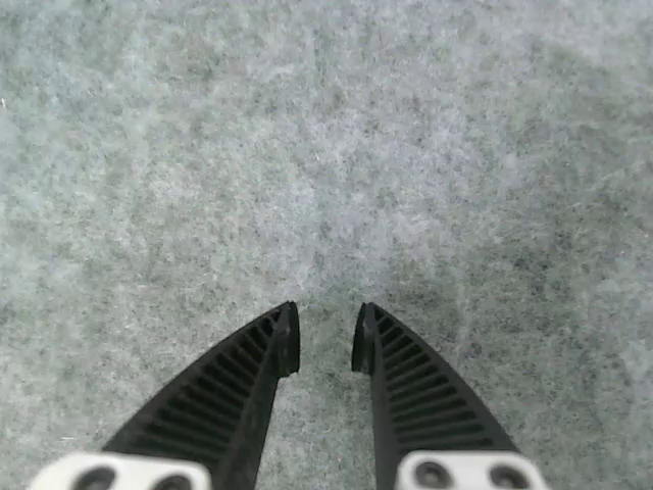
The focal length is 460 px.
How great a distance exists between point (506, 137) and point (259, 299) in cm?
8.9

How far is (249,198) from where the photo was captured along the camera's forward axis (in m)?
0.14

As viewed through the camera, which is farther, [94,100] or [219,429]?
[94,100]

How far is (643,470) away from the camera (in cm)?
13.0

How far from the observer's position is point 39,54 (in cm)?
15.0

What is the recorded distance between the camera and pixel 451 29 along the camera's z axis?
5.69 inches

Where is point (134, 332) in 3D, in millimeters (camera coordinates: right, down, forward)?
(-56, 28, 139)

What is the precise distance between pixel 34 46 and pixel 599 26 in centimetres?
17.9

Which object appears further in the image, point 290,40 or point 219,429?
point 290,40

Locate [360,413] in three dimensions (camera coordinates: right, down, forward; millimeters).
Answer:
(11, 51, 135)

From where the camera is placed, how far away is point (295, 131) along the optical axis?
0.14 metres

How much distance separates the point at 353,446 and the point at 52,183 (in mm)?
121

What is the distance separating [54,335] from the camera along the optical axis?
139 millimetres

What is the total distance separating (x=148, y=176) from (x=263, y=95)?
44 mm

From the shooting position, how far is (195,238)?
141mm

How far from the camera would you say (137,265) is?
14.1 cm

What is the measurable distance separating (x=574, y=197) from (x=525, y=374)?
5.4 centimetres

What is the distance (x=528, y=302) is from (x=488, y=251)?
0.02 m

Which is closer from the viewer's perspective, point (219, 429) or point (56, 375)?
point (219, 429)

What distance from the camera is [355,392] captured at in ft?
0.45

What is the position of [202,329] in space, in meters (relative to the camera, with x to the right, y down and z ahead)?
(-0.035, 0.027, 0.138)
